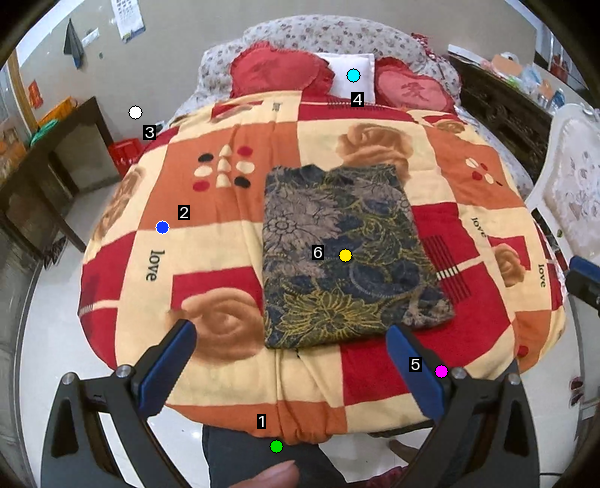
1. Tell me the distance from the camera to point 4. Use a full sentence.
From where the picture was taken, point 4 is about 694 millimeters away.
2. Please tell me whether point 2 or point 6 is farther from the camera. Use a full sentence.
For point 2 versus point 6, the deeper object is point 2.
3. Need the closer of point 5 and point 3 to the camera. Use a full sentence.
Between point 3 and point 5, the nearer to the camera turns out to be point 5.
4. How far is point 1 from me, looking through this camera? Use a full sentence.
The image puts point 1 at a depth of 192 millimeters.
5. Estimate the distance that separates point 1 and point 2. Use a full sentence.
Between point 1 and point 2, the distance is 356 millimeters.
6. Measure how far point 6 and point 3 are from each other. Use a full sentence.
The Euclidean distance from point 6 to point 3 measures 1745 millimeters.
